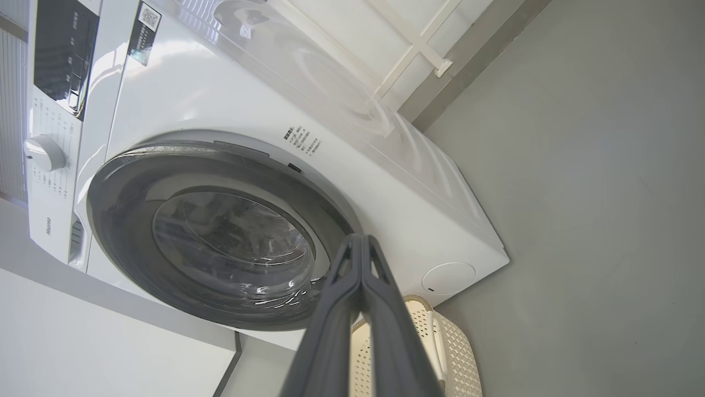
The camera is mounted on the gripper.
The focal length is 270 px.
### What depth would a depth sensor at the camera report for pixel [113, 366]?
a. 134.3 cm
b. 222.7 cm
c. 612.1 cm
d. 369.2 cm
a. 134.3 cm

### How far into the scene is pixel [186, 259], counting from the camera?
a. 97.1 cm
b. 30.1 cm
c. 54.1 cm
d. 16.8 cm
c. 54.1 cm

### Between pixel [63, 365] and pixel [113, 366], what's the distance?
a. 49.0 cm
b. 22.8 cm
b. 22.8 cm

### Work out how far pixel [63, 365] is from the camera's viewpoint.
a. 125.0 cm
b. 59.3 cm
a. 125.0 cm

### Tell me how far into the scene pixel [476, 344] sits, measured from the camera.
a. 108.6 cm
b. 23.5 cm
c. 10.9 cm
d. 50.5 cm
d. 50.5 cm

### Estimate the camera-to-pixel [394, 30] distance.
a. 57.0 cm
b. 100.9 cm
b. 100.9 cm

